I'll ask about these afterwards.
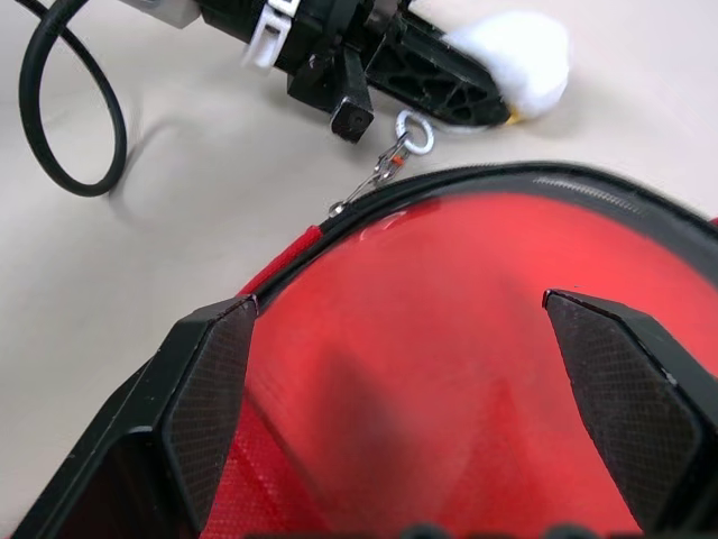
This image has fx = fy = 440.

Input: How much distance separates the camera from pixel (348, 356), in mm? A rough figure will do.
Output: 128
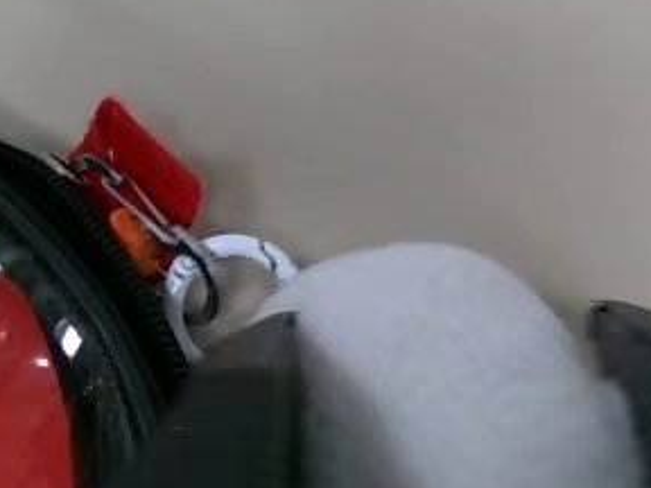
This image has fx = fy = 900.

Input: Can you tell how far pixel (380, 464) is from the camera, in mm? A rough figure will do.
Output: 80
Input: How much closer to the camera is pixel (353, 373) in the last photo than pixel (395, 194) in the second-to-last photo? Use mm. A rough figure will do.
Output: 79
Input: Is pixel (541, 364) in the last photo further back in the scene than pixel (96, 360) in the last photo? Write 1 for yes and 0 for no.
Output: 0
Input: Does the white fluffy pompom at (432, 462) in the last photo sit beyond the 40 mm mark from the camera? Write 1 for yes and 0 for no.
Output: 1
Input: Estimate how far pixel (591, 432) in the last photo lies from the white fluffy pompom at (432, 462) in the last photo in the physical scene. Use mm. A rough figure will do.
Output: 15
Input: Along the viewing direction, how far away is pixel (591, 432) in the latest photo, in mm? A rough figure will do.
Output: 81
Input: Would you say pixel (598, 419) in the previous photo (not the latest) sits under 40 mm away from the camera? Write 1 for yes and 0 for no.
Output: 0
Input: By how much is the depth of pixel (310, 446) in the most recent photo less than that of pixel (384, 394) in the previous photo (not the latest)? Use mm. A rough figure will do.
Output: 41
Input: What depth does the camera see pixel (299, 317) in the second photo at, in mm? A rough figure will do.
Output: 96
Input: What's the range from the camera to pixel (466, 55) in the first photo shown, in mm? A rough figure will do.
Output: 206
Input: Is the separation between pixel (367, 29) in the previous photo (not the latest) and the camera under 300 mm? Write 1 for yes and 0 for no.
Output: 1
